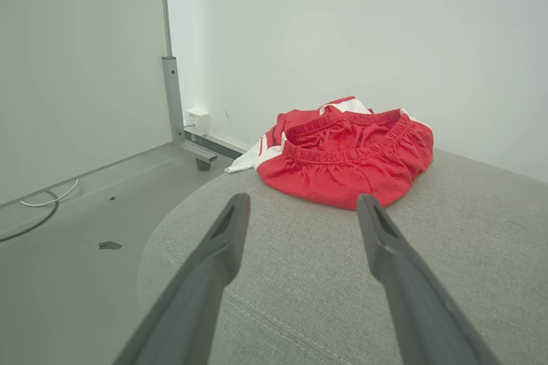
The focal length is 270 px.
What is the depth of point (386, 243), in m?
0.081
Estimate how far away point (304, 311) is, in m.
0.228
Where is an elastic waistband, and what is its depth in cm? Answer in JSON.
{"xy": [317, 156], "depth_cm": 34.1}
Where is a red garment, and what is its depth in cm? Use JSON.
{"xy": [339, 155], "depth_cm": 33.4}
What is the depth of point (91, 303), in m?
0.520
